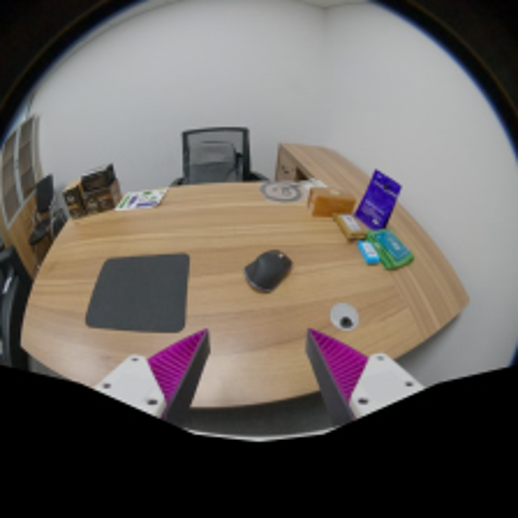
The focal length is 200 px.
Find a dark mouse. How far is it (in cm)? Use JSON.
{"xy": [264, 274], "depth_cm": 41.2}
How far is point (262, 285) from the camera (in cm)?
40.8
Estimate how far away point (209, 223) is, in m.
0.575
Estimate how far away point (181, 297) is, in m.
0.391
